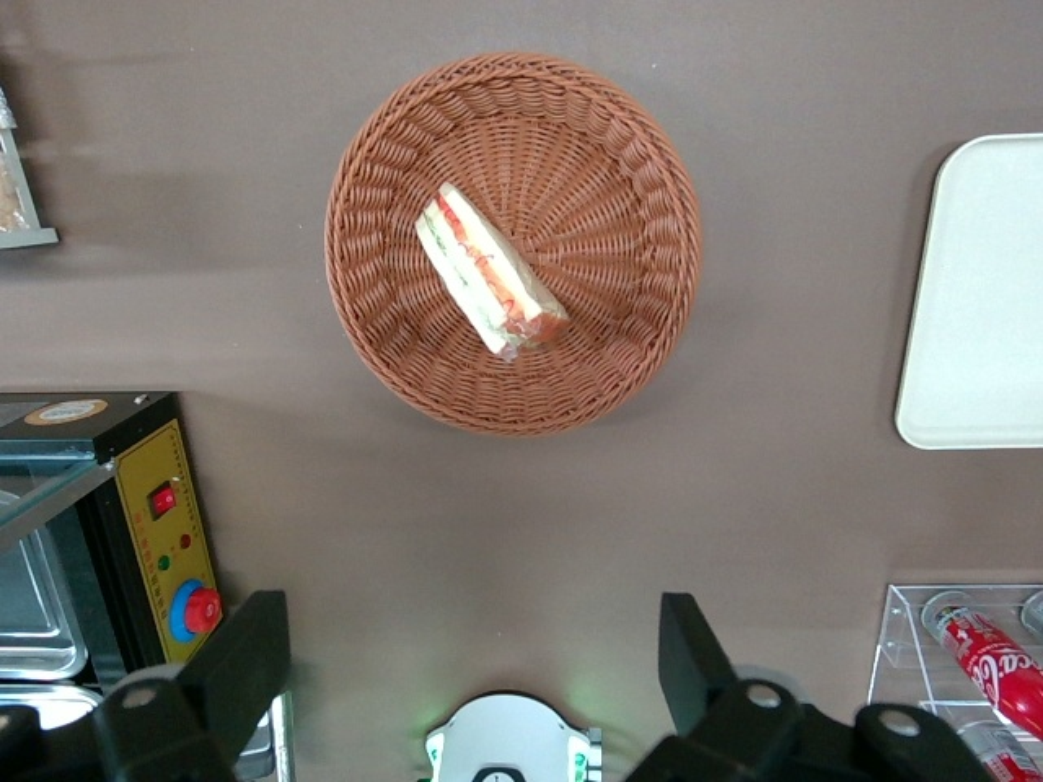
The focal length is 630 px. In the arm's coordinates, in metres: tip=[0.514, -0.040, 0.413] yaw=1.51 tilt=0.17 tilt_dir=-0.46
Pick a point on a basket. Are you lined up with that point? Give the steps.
Basket: at (383, 310)
Where the gripper would land: (539, 309)
Offset right in the picture ≈ -0.132 m
Offset up in the picture ≈ 0.005 m
Picture right, in the arm's axes = (cos(yaw), sin(yaw)) = (cos(1.51), sin(1.51)) = (0.061, 0.998)
Picture up, in the arm's axes = (-sin(yaw), cos(yaw)) = (-0.998, 0.061)
Move = offset right × picture right + offset up × picture up = -0.132 × (0.061, 0.998) + 0.005 × (-0.998, 0.061) = (-0.013, -0.131) m
Goal = tip + move = (0.514, -0.040) + (-0.013, -0.131) = (0.501, -0.171) m
Length of the move = √((-0.013)² + (-0.131)²) = 0.132 m
Lined up (within 0.02 m)? 0.132 ≥ 0.02, so no
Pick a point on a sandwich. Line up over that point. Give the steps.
Sandwich: at (484, 272)
Where the gripper would land: (539, 309)
Offset right in the picture ≈ -0.035 m
Offset up in the picture ≈ 0.045 m
Picture right, in the arm's axes = (cos(yaw), sin(yaw)) = (cos(1.51), sin(1.51)) = (0.061, 0.998)
Picture up, in the arm's axes = (-sin(yaw), cos(yaw)) = (-0.998, 0.061)
Move = offset right × picture right + offset up × picture up = -0.035 × (0.061, 0.998) + 0.045 × (-0.998, 0.061) = (-0.047, -0.032) m
Goal = tip + move = (0.514, -0.040) + (-0.047, -0.032) = (0.467, -0.072) m
Length of the move = √((-0.047)² + (-0.032)²) = 0.057 m
Lined up before moving (within 0.02 m)? 0.057 ≥ 0.02, so no
